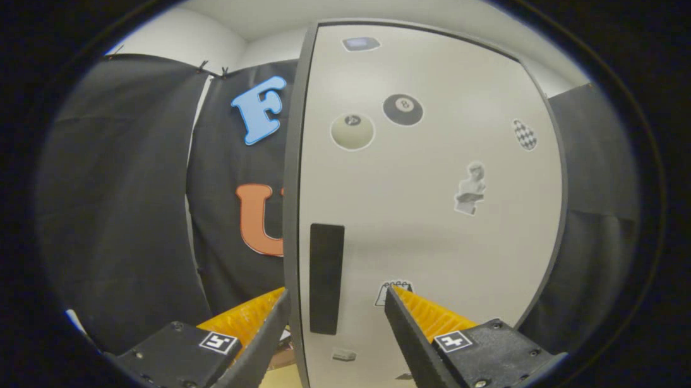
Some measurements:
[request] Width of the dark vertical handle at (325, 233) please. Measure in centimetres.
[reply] 3.4 cm.
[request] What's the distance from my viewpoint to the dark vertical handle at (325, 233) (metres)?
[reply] 0.209 m.
